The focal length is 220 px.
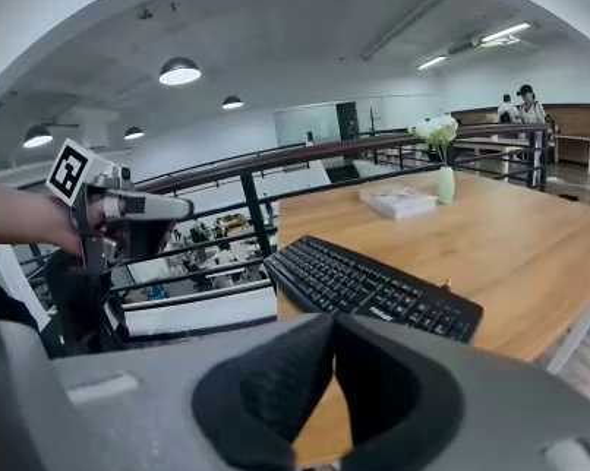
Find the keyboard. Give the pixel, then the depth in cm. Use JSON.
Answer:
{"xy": [371, 284], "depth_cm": 35.0}

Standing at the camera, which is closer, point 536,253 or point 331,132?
point 536,253

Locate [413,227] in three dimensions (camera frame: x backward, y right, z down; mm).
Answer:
(-557, 327, -16)

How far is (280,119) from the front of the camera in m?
5.491

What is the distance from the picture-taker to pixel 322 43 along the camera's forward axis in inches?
155.20

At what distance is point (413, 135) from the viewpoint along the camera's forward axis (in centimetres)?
110.3

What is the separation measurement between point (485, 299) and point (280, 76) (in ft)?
20.458

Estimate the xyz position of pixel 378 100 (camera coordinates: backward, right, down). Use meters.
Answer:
(-5.263, 2.295, -3.861)

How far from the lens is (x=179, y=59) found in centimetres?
205.7

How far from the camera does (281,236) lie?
70.0cm

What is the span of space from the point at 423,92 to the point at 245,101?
5.297m

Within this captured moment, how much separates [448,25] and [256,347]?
19.968ft

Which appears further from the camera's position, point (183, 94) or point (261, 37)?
point (183, 94)

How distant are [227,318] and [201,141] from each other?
17.849 ft

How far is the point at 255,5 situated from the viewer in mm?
2441

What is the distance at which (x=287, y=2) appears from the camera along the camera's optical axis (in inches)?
96.44

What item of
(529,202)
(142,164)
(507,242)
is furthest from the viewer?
(142,164)

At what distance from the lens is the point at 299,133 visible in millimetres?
5735
